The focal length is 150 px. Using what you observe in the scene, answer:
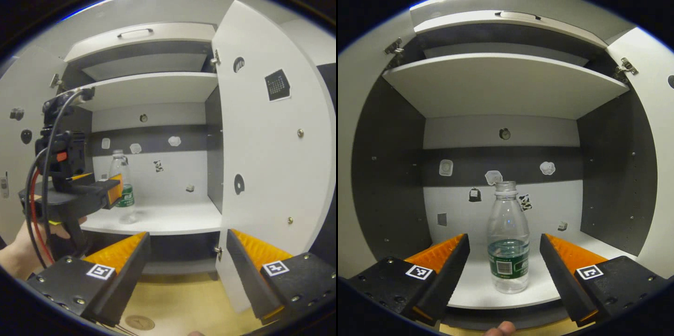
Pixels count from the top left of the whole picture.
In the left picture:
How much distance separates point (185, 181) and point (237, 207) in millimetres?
359

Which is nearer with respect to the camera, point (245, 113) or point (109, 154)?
point (245, 113)

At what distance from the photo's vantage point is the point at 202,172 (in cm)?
59.7

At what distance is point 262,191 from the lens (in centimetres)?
16.8

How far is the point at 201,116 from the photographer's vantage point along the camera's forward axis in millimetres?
571

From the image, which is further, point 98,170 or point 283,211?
point 98,170

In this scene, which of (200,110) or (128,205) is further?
(200,110)

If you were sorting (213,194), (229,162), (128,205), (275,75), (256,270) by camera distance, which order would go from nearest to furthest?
1. (256,270)
2. (275,75)
3. (229,162)
4. (128,205)
5. (213,194)

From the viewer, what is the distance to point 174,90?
0.43m

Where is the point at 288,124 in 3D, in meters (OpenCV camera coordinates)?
(0.119, -0.052, 0.106)

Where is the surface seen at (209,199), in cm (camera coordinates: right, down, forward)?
(15.9, 14.0, 54.3)

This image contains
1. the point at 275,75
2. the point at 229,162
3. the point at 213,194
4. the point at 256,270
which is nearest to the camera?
the point at 256,270

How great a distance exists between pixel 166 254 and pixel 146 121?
60.3 centimetres

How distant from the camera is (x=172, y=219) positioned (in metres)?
0.40

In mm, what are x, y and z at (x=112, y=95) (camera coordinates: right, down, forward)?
(-192, -274, 424)

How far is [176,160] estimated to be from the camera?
0.59 m

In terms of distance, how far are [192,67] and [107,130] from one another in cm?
48.4

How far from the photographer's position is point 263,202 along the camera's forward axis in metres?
0.16

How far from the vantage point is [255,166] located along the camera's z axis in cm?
18.4

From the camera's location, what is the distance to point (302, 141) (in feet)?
0.29

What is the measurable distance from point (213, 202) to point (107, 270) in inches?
18.93

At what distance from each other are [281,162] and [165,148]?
0.49 m

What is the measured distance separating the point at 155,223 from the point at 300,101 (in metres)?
0.42
